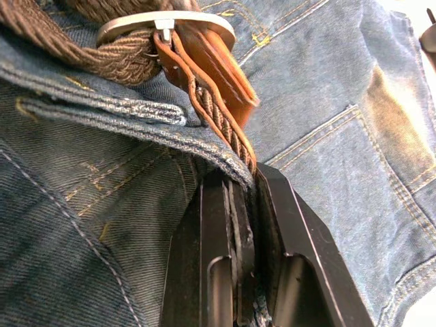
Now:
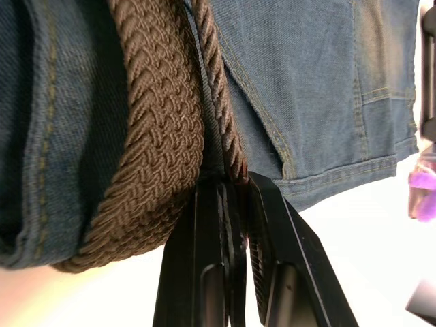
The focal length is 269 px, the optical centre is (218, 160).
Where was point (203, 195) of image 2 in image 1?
on the gripper
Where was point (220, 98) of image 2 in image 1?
moved
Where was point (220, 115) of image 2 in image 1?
moved
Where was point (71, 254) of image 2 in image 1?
out of view
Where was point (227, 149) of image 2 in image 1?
moved
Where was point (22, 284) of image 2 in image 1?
out of view
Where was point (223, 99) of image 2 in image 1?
moved
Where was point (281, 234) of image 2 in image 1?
on the gripper
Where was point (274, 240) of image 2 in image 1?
on the gripper
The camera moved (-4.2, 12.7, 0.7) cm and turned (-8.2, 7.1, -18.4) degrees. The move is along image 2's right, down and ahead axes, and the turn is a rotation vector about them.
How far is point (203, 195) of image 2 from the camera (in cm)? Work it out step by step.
In image 1: it moves with the camera, so can't triangulate
Depth ~ 7.1 cm
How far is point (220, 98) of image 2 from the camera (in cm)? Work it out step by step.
In image 1: it moved, so can't triangulate
Depth ~ 7.9 cm
